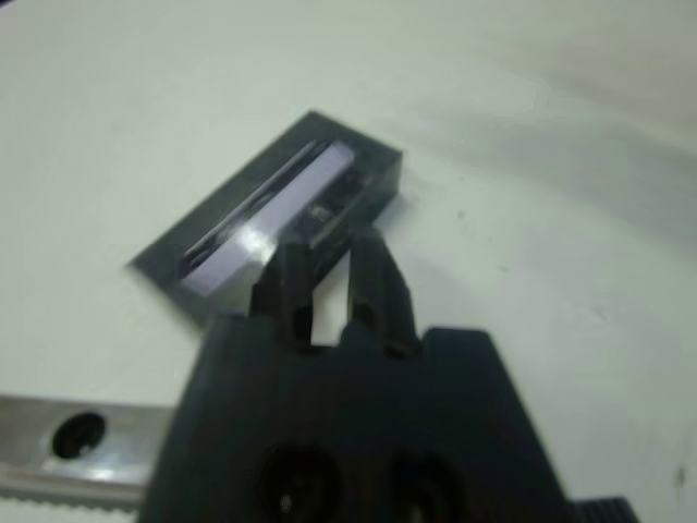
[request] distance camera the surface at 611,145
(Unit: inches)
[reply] 6.1 in, roughly.
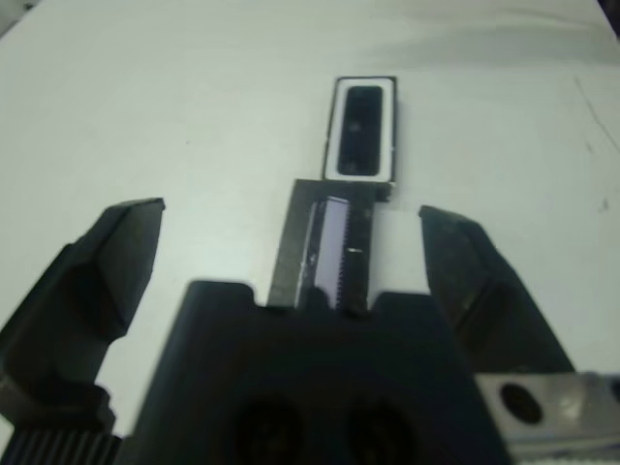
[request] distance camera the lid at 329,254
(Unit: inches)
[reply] 6.5 in, roughly.
